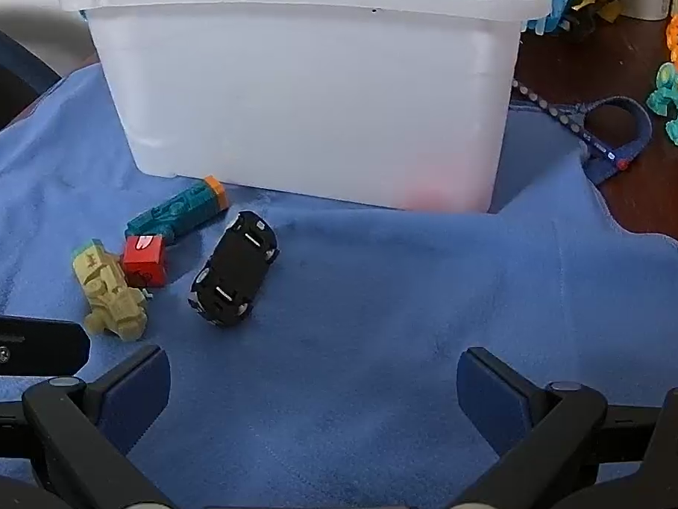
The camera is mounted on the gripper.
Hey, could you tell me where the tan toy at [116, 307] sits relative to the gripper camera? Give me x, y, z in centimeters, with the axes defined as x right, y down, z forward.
[-10.0, 4.2, 26.4]
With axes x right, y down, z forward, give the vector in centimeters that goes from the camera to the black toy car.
[-4.5, 3.3, 26.7]
